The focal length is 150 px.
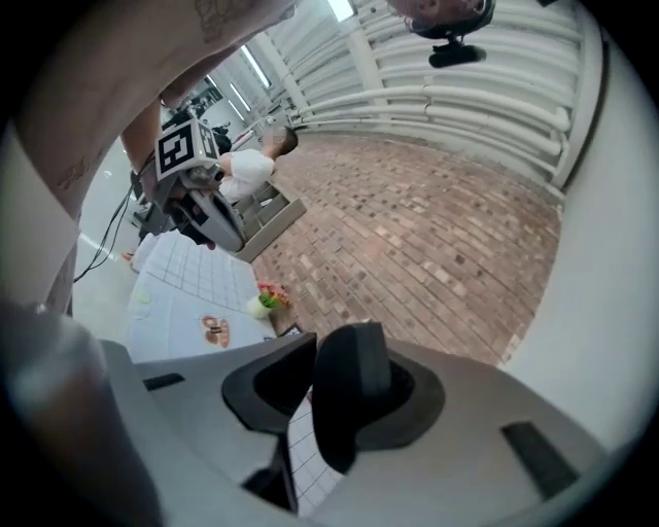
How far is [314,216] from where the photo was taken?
1.086 m

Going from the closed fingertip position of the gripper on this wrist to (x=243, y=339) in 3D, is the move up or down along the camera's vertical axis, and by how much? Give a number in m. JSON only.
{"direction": "down", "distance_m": 0.257}

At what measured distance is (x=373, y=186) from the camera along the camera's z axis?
1007mm

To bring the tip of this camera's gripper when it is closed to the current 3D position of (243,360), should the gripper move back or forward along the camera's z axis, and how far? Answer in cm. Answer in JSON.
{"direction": "back", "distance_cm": 4.5}

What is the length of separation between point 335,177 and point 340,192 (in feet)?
0.851

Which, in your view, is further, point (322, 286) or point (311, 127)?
point (311, 127)

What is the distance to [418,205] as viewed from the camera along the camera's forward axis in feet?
2.604

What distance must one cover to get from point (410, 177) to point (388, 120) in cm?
88.2

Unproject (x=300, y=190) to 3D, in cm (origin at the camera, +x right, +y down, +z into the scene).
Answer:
(-31.5, -64.6, 137.1)

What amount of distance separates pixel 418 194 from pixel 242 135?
2216 millimetres

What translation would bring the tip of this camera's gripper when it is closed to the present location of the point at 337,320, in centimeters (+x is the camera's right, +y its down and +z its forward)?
(2.2, 22.1, 56.9)

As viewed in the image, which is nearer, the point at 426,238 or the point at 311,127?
the point at 426,238

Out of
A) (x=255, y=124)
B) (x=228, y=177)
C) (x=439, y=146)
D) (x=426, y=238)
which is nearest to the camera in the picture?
(x=426, y=238)

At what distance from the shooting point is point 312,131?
8.162 ft

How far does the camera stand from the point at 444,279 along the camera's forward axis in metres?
0.575

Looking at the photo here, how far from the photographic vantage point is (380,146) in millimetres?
1259

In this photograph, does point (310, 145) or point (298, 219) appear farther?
point (310, 145)

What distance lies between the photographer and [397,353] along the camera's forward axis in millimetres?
74

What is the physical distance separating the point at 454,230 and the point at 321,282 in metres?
0.723

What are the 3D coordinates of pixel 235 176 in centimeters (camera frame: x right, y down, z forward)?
(-62.3, -52.8, 82.1)

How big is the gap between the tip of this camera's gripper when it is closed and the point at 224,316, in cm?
61.8

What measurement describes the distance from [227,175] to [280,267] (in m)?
0.703

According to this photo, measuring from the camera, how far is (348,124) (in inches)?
66.36

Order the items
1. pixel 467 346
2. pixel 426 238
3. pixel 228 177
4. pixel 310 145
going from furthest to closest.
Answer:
pixel 310 145
pixel 228 177
pixel 426 238
pixel 467 346

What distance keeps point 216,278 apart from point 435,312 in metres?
0.965

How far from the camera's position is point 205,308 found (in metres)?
0.462

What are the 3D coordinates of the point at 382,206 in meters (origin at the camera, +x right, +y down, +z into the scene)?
(0.292, -0.323, 0.890)
